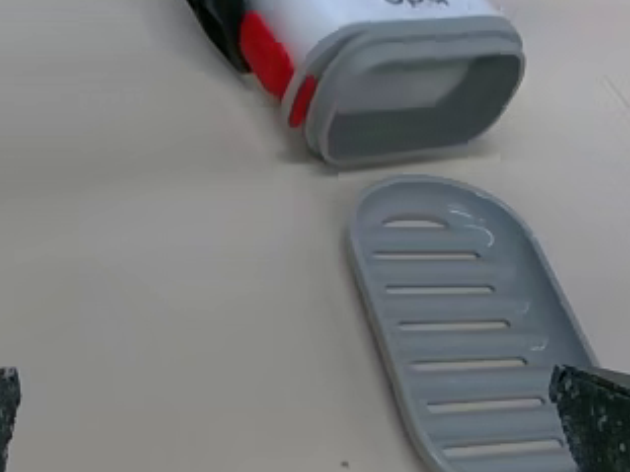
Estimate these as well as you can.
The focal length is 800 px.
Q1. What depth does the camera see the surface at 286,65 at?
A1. ~0.230 m

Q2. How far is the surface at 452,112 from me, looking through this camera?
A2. ~0.249 m

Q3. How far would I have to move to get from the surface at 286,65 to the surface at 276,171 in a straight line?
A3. ~0.031 m

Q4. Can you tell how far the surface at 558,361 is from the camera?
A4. ~0.202 m

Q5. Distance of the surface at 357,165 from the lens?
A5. ~0.247 m

